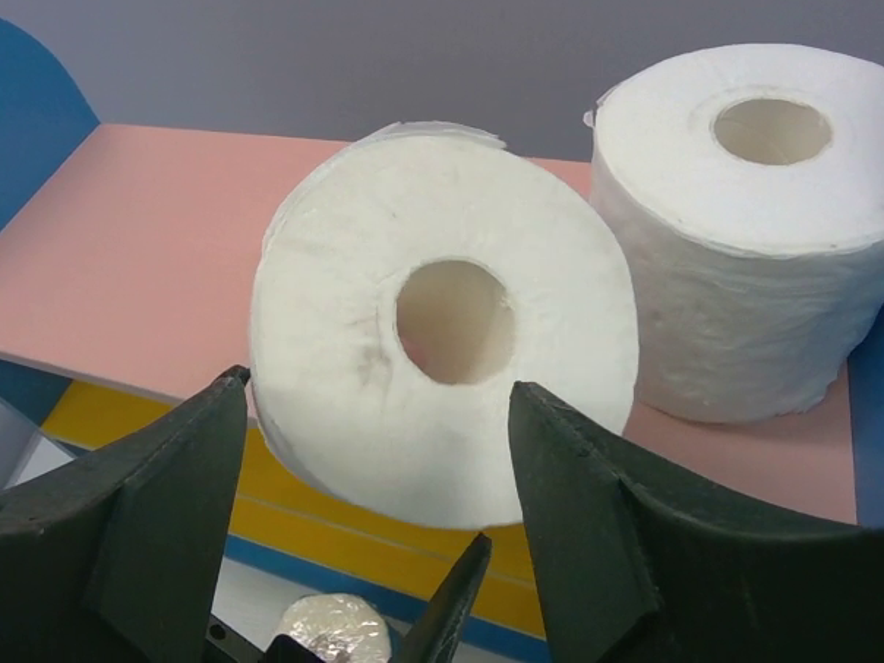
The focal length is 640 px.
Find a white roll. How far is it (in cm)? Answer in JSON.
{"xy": [786, 166], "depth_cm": 20.0}
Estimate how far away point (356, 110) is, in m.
0.631
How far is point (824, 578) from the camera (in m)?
0.047
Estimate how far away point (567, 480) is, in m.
0.101
